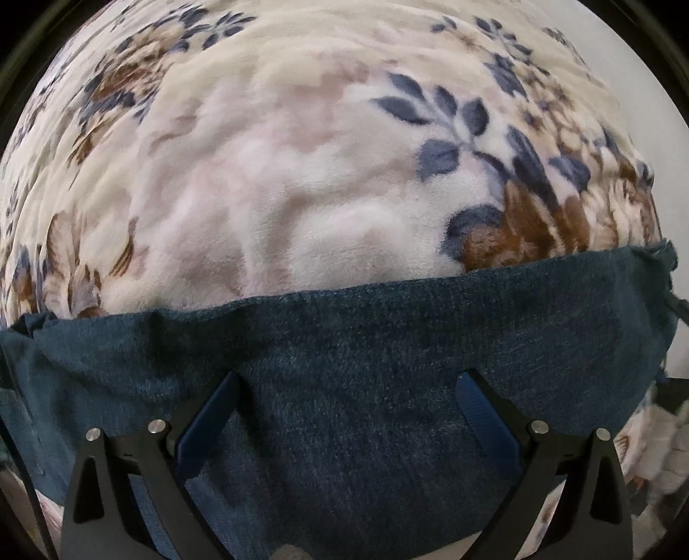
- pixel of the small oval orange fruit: not in the image
- floral fleece blanket pixel: (x=280, y=172)
